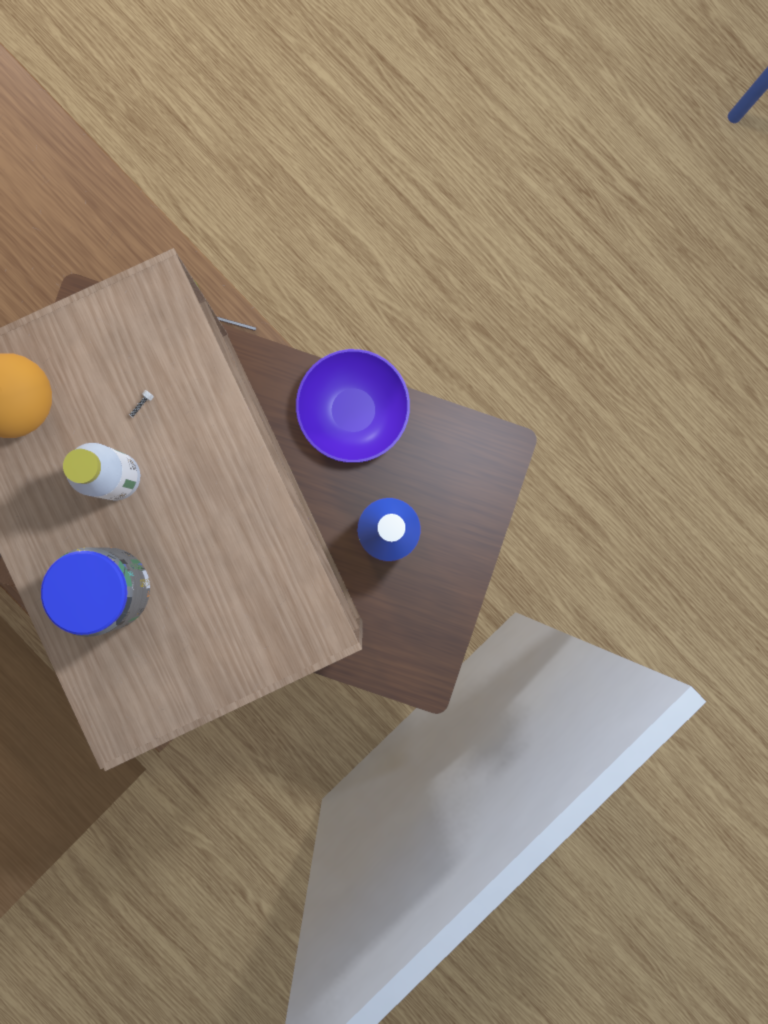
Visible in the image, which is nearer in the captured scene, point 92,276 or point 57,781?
point 92,276

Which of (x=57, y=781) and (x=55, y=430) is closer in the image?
(x=55, y=430)

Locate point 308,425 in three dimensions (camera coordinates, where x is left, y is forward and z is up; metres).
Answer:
(0.102, 1.505, 0.117)

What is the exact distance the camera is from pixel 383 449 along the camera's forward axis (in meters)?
1.493

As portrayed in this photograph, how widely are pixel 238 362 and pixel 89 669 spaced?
1.865 ft

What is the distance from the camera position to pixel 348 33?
7.441ft

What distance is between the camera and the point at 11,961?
7.204 feet

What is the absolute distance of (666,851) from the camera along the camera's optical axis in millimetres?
2226

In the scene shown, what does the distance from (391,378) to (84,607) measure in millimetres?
643

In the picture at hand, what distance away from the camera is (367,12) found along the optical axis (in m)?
2.270

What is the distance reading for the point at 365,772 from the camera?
2.071 m

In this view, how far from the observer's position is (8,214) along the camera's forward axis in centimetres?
153.8

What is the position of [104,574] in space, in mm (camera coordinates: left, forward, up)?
(249, 993, -56)

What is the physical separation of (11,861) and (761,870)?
1.485 metres

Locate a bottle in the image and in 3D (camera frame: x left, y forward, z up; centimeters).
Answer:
[389,529], at (-0.6, 123.1, -1.9)

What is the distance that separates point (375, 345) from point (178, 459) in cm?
119.2

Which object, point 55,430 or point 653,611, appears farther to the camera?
point 653,611

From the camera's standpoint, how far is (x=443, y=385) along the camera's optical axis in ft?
7.377
